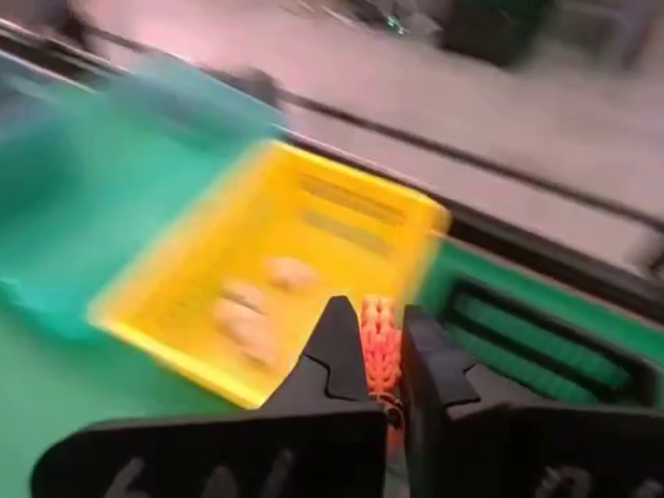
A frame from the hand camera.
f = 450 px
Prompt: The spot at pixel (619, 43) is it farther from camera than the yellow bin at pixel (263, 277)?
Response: Yes.

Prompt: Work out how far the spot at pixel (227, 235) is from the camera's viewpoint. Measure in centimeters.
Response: Close to 26.0 centimeters.

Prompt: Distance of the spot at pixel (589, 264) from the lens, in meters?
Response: The depth is 0.293 meters.

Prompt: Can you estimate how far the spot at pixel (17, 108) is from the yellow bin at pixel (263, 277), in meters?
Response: approx 0.273 meters

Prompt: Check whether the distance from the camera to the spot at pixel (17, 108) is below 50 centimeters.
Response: Yes.

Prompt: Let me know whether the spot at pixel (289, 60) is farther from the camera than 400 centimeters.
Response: No.

